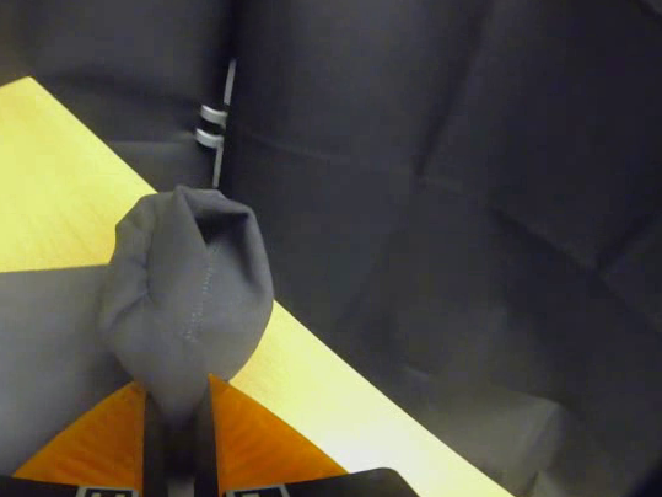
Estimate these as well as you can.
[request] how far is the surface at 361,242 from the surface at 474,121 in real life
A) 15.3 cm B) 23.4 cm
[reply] B
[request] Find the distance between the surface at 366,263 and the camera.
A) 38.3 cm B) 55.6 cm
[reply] B
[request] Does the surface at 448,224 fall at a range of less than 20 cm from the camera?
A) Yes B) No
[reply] B
